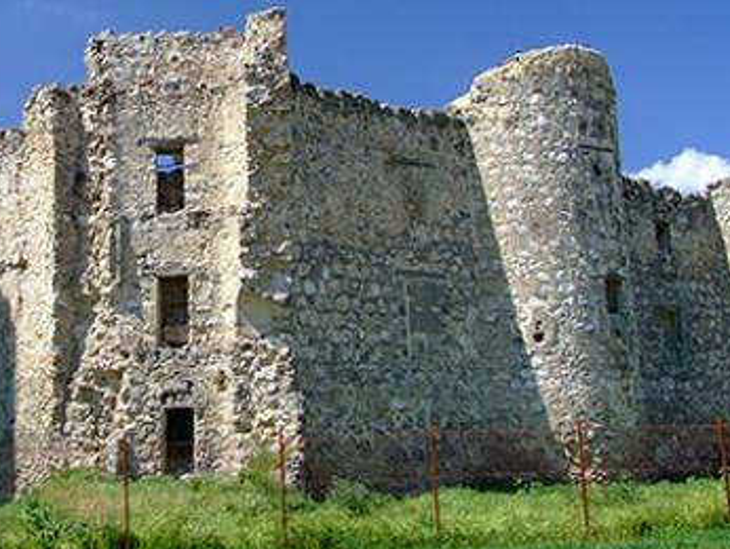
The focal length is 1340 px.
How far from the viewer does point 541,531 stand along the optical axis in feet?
67.5

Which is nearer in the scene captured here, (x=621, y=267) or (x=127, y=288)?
(x=127, y=288)

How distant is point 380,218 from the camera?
27824mm

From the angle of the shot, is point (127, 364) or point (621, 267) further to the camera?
point (621, 267)

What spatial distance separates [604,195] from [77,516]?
14.8m

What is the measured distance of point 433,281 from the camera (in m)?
28.6

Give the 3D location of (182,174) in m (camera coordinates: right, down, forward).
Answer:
(-3.62, -1.98, 26.37)

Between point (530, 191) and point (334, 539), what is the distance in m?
12.3

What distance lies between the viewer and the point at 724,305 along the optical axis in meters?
36.3

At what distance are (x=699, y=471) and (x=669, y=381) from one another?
2.78 m

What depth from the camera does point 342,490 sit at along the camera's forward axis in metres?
24.5

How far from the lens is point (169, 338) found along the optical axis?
25704mm

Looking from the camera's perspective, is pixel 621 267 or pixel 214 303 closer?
pixel 214 303

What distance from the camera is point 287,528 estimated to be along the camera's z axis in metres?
19.7

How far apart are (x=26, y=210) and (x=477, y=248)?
9.79 metres

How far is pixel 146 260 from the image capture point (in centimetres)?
2568

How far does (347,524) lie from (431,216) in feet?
31.2

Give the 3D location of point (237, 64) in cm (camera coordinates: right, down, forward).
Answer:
(-248, -410, 2590)

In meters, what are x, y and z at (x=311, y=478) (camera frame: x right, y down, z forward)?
(-1.01, 3.70, 24.91)

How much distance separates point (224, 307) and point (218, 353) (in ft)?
2.88

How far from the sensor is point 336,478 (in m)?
25.5
